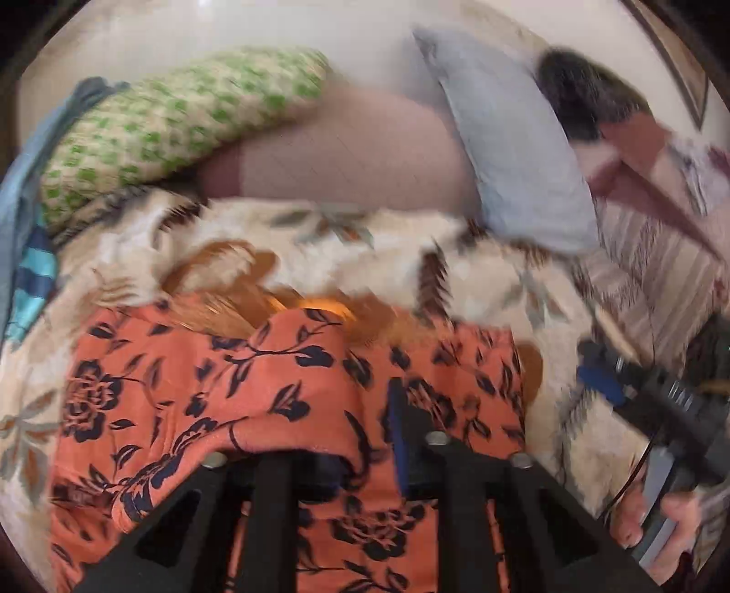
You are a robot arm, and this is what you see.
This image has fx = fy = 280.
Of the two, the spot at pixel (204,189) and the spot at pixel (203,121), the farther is the spot at pixel (204,189).
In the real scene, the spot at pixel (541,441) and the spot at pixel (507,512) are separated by 10.3 in, point to point.
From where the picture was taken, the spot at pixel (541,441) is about 9.4 in away.
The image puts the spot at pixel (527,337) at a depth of 13.6 in.
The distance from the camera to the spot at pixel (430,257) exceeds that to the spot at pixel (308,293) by 3.0 in.
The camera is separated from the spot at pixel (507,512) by 2.0 in.
